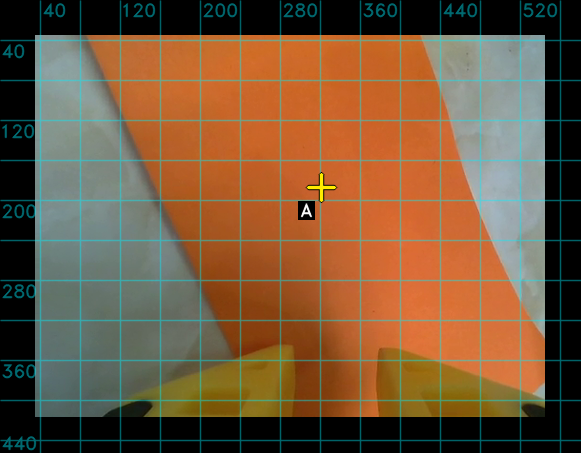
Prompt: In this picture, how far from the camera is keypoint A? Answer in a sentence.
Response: The picture puts keypoint A at a depth of 4.0in.

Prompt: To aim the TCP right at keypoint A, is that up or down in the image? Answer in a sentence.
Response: From the wrist cam's viewpoint, getting the tool on keypoint A means going up.

